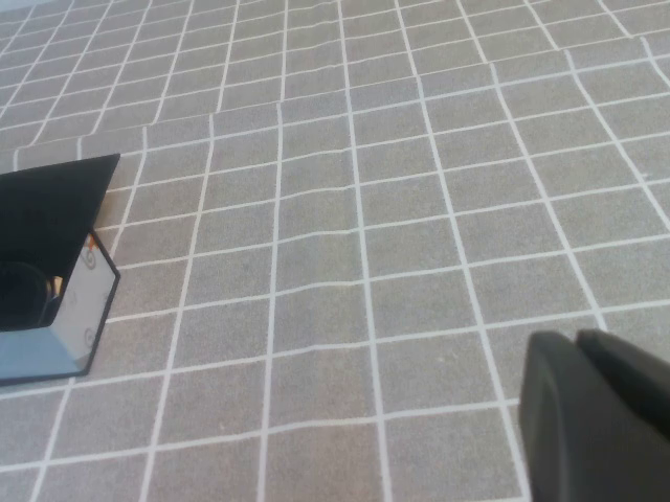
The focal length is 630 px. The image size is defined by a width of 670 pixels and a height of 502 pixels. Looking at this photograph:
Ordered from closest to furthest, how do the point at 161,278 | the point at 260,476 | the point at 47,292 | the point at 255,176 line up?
1. the point at 260,476
2. the point at 47,292
3. the point at 161,278
4. the point at 255,176

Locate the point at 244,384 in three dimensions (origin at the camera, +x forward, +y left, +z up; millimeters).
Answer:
(292, 41, -55)

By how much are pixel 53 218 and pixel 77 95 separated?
23.8 cm

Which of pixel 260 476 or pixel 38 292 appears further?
pixel 38 292

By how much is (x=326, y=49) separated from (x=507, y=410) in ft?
1.167

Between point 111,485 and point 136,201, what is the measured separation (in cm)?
20.0

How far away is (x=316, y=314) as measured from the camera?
0.314 meters

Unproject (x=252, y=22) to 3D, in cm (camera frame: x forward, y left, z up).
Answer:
(58.2, 7.3, 22.1)

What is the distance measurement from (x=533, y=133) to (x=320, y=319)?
0.589ft

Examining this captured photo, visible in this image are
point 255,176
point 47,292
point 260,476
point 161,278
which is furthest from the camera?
point 255,176

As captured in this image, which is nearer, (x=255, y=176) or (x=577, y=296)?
(x=577, y=296)

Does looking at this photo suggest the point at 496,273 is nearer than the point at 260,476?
No

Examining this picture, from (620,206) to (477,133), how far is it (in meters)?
0.102

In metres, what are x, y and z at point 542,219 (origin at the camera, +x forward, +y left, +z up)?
(0.331, -0.109, 0.024)

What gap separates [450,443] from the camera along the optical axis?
0.252 meters

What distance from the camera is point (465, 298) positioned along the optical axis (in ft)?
0.993

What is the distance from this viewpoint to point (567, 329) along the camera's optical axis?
28.0 centimetres

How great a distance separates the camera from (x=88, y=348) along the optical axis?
1.058ft

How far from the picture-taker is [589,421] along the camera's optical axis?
76 millimetres

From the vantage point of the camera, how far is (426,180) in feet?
1.217

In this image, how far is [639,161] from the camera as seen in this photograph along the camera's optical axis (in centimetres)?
34.7

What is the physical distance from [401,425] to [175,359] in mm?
117

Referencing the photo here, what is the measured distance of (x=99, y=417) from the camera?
0.295 m
